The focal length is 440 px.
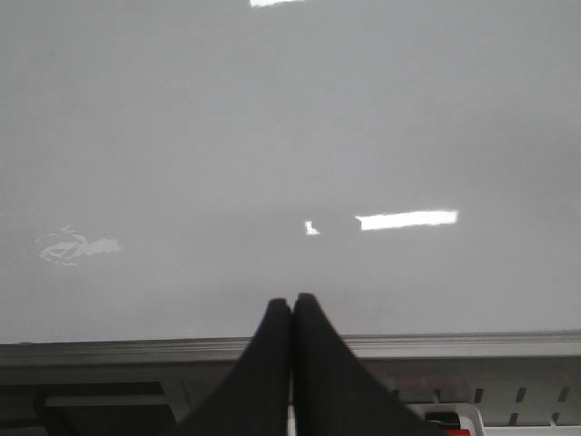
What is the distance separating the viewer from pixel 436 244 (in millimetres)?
346

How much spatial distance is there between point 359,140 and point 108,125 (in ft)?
0.69

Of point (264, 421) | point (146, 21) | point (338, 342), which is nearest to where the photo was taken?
point (264, 421)

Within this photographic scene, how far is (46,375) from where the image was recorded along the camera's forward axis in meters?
0.39

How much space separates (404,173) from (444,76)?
8.0cm

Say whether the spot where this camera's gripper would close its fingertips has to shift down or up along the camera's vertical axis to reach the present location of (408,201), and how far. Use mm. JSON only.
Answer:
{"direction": "up", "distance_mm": 37}

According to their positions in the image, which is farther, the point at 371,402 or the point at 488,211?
the point at 488,211

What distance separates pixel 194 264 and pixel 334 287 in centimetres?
11.5

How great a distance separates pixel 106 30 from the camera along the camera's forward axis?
373 mm

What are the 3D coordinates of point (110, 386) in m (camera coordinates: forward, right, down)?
(0.456, -0.187, 0.181)

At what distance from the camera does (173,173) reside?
36.7cm

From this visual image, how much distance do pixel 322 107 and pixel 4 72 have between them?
0.27 metres

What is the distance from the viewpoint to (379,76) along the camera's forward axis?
1.149 feet

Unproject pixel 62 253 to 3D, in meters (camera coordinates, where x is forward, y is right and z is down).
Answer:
(0.376, -0.195, 0.038)

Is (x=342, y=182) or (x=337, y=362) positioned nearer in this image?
(x=337, y=362)

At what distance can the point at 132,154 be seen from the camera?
371 mm

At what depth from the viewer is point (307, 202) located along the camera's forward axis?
0.36 metres

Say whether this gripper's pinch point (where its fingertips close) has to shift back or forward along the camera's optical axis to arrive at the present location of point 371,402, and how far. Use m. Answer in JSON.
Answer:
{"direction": "back", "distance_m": 0.048}

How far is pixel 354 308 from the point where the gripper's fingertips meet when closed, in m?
0.24

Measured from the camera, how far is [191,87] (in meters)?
0.37

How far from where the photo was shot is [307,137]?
356mm

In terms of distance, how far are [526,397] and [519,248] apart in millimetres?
189

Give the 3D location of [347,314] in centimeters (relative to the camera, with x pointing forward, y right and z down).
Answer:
(35.2, 4.2, 8.4)

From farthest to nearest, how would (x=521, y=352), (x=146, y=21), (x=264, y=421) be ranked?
(x=146, y=21) > (x=521, y=352) > (x=264, y=421)

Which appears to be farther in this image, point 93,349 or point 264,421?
point 93,349

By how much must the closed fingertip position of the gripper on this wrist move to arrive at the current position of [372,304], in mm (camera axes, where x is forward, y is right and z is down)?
(233, 61, 44)

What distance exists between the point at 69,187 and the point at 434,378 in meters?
0.37
